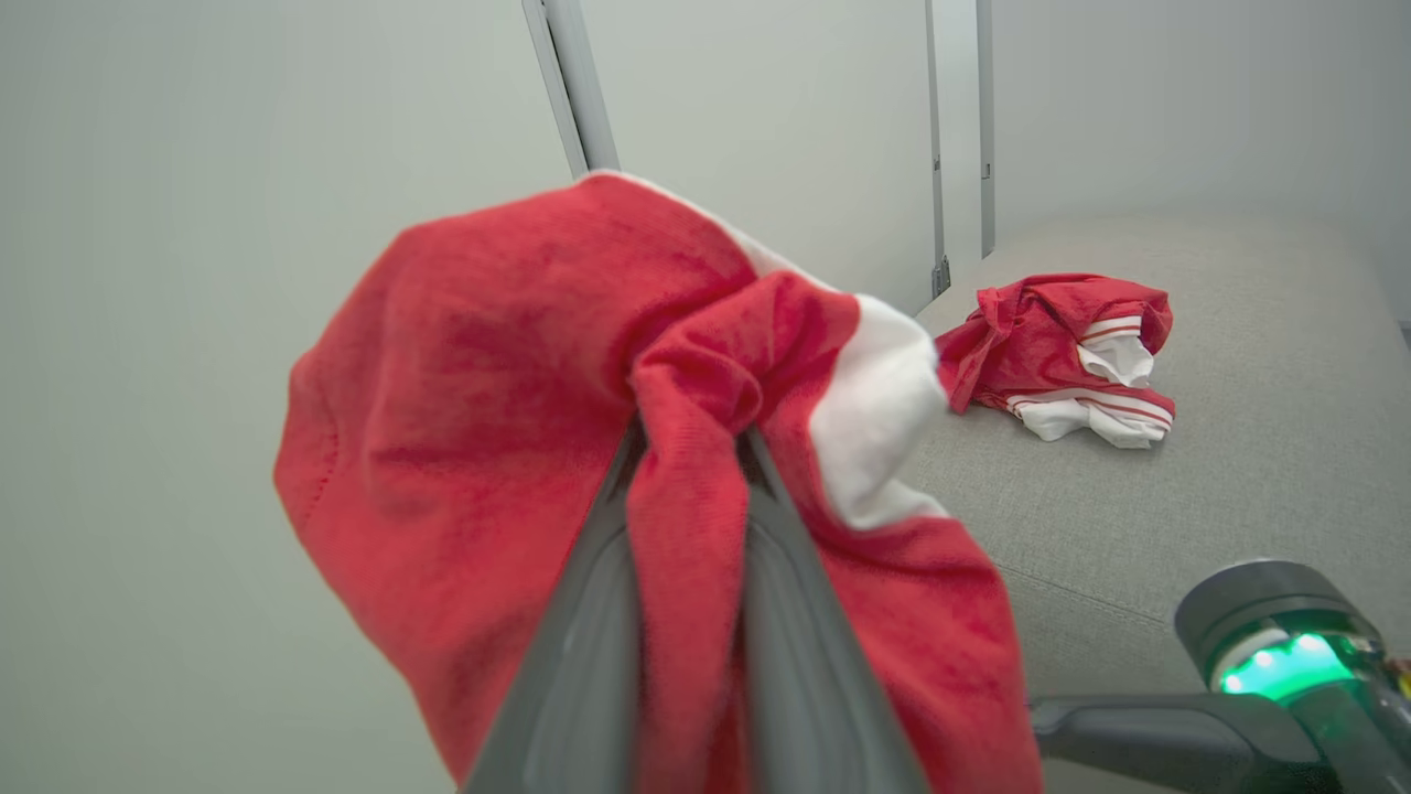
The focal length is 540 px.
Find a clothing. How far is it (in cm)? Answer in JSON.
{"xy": [1051, 351], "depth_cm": 48.6}
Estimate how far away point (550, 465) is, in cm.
10.5
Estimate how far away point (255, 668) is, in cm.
46.0
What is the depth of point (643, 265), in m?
0.09
